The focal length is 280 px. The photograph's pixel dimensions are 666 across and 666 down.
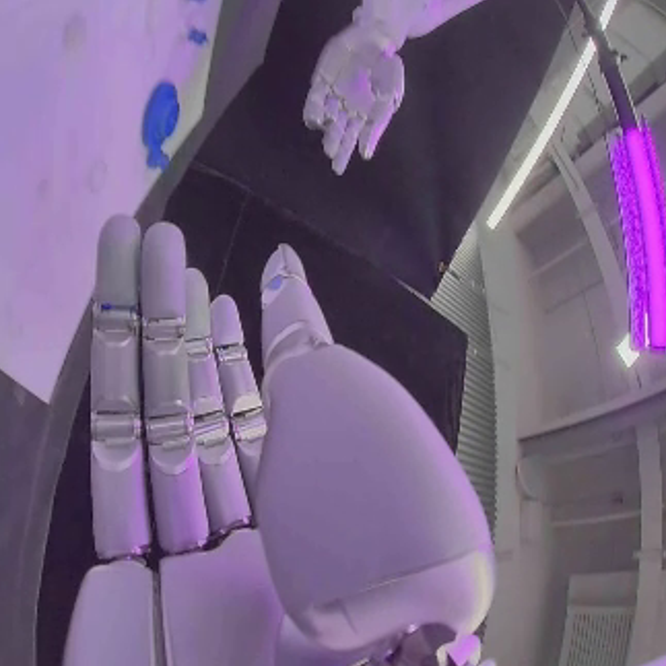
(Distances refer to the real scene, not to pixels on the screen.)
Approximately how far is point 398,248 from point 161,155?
114.0 cm

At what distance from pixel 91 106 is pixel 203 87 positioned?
26.1 centimetres

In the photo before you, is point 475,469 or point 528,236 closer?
point 475,469

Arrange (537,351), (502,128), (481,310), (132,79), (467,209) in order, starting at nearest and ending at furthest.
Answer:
(132,79) → (502,128) → (467,209) → (481,310) → (537,351)

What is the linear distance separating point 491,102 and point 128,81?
1080mm

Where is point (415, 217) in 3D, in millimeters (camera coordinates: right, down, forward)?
(361, -402, 1158)

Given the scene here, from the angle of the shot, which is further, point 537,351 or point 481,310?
point 537,351

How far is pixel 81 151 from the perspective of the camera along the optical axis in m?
0.13

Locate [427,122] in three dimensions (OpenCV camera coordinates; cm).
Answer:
(34.2, -59.2, 86.1)

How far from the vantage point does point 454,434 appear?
122.6 cm

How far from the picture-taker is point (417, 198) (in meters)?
1.09

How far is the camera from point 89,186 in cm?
15.7

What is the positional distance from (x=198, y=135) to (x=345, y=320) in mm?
757

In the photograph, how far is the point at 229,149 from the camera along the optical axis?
2.879ft

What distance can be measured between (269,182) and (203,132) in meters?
0.60

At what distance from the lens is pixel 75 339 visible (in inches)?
7.88

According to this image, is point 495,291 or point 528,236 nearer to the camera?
point 495,291

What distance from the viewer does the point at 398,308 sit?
121.8cm

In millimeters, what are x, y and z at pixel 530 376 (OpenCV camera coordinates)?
(1734, 271, 2097)

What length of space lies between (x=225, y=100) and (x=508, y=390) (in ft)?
7.05

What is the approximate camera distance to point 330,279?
1079mm

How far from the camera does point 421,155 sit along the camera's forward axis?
3.118 ft

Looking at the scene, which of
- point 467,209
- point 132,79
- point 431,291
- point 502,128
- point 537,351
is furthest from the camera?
point 537,351
